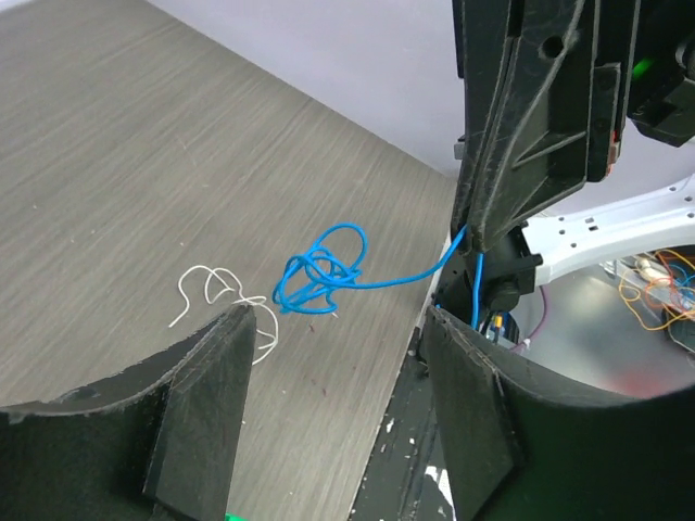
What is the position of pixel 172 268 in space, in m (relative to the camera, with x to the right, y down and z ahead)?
(-0.192, 0.006, 0.462)

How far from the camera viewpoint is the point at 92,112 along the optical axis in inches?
21.29

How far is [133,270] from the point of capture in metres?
0.45

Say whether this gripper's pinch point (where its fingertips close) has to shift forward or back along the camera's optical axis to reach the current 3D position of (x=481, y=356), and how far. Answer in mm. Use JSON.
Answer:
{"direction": "back", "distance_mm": 54}

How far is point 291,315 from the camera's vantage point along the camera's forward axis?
0.48 meters

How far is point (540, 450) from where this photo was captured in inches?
2.48

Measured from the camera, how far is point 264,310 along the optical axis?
0.47 m

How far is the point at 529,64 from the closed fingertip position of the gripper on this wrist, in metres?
0.12

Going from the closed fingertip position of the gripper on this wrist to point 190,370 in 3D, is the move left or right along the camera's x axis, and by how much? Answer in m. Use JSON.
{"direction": "left", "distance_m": 0.029}

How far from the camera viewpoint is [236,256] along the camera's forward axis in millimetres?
498

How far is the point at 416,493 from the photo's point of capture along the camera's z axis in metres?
0.42

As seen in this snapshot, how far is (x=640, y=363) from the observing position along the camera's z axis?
0.63m

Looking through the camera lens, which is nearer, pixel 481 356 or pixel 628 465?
pixel 628 465

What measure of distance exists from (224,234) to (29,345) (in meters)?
0.22

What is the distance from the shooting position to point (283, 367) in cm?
44.6

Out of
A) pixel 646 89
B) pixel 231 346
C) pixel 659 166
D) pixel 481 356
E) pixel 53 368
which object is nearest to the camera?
pixel 481 356

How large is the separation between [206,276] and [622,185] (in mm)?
658

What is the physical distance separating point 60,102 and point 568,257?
627 millimetres

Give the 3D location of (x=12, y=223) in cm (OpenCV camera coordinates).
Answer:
(-34.2, -4.0, 42.8)

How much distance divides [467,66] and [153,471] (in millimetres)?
176

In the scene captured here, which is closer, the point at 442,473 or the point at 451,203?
the point at 442,473

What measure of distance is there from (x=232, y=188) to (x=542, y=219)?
37.5 centimetres

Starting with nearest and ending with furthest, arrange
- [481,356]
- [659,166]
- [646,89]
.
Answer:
[481,356] < [646,89] < [659,166]

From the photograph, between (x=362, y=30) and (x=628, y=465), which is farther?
(x=362, y=30)

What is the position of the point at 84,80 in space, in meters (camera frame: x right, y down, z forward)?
(-0.354, -0.244, 0.564)

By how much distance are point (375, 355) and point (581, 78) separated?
1.225 feet

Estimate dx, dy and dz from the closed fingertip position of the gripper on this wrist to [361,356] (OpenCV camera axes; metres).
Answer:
(0.018, 0.088, 0.335)
